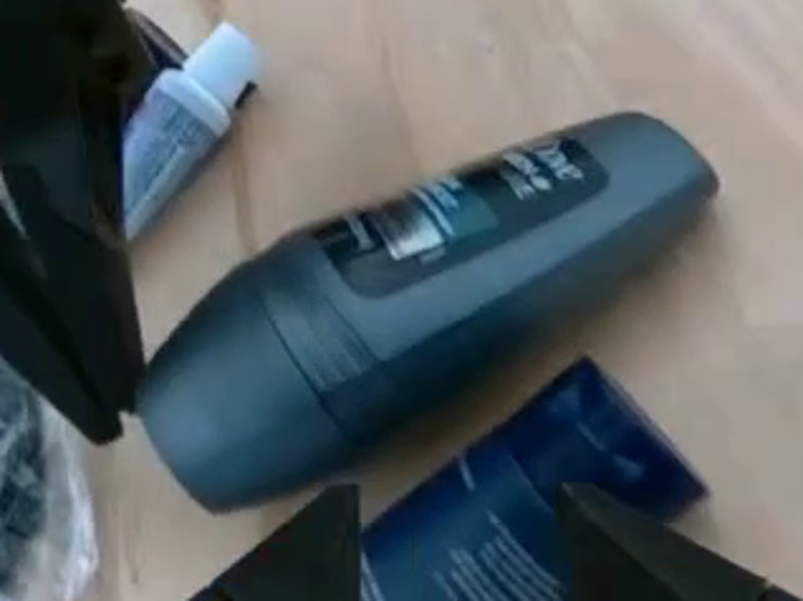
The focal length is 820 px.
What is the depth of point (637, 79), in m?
0.18
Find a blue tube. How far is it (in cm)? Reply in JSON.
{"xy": [486, 551], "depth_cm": 12.3}
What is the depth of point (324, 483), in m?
0.17
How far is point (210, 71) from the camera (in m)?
0.23
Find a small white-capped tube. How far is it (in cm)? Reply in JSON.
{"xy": [183, 119], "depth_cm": 22.6}
